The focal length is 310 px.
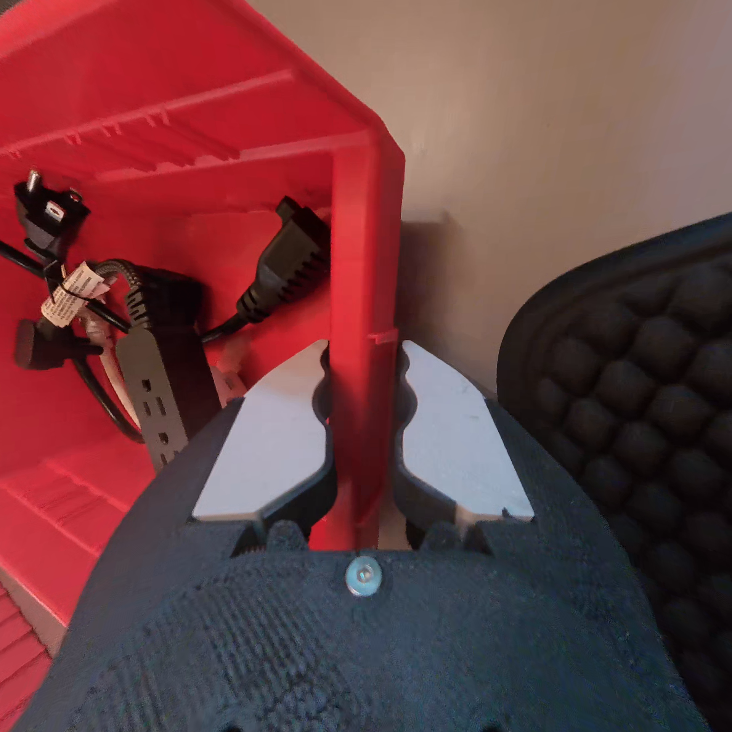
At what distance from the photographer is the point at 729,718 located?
10.9cm

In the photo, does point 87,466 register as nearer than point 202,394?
No

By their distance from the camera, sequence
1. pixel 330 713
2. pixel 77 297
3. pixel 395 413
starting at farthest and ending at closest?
pixel 77 297, pixel 395 413, pixel 330 713

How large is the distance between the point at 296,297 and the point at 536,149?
0.370 ft

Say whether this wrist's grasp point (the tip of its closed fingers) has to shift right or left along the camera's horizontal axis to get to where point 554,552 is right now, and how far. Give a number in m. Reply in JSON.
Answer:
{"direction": "right", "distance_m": 0.035}

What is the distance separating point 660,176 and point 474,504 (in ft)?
0.405

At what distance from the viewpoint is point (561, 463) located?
0.115 m

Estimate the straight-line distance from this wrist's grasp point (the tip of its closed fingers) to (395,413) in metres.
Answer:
0.039

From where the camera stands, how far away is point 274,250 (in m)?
0.133

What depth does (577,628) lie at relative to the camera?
4.4 centimetres

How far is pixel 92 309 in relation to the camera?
0.693 feet

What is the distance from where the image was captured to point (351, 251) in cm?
9.9

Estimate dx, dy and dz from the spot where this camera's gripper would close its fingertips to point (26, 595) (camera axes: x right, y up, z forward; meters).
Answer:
(-0.412, -0.288, 0.228)

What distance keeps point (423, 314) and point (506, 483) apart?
9.1 centimetres

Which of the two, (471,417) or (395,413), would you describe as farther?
(395,413)

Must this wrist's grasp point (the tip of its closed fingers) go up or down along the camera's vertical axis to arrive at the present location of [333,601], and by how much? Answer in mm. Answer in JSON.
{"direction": "down", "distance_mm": 45}

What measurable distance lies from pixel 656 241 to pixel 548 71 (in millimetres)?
70

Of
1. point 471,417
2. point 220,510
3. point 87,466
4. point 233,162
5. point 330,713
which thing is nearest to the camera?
point 330,713

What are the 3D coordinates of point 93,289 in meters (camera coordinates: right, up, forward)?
(-0.163, 0.046, 0.184)

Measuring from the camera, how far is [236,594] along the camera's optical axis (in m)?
0.048

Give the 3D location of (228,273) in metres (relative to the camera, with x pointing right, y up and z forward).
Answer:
(-0.082, 0.055, 0.182)

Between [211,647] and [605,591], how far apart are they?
0.063m

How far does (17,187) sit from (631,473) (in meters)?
0.288

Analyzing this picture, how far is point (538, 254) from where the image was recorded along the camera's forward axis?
0.396 ft

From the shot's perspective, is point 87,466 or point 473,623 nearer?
point 473,623

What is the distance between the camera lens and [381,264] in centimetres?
10.4

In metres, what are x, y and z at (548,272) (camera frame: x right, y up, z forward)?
(0.072, 0.037, 0.120)
